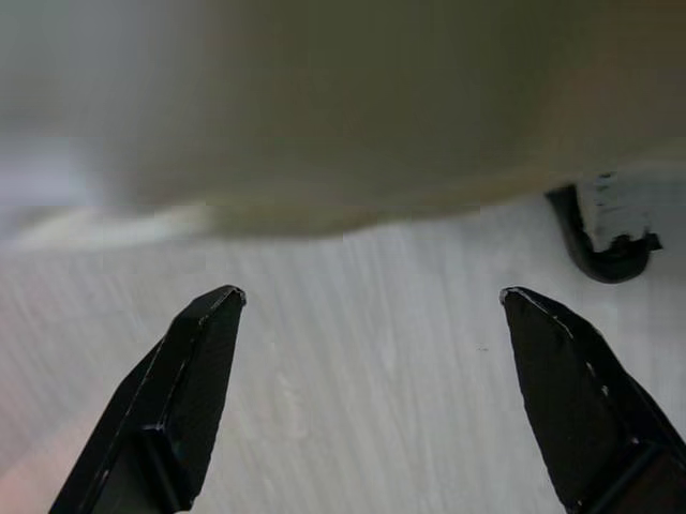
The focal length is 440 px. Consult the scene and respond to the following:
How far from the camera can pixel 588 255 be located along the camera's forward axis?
44.9cm

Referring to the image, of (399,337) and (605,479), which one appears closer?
(605,479)

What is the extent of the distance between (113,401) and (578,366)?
0.258 ft

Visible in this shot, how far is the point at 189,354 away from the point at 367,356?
0.53m

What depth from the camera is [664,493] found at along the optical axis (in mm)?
65

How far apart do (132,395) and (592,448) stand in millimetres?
76

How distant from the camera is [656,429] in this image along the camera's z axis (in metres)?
0.07

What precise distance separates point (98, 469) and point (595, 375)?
7.8 cm

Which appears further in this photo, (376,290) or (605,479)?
(376,290)

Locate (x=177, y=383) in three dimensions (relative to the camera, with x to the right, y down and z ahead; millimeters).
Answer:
(-28, 21, 71)

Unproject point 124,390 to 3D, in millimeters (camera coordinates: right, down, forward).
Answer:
(-36, 22, 70)

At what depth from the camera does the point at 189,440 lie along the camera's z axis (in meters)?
0.07

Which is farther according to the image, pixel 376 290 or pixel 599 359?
pixel 376 290

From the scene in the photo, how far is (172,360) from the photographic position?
0.07 metres

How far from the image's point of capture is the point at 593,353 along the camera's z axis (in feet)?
0.25

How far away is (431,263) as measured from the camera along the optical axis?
0.51 meters

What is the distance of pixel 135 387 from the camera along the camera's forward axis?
7.1 cm
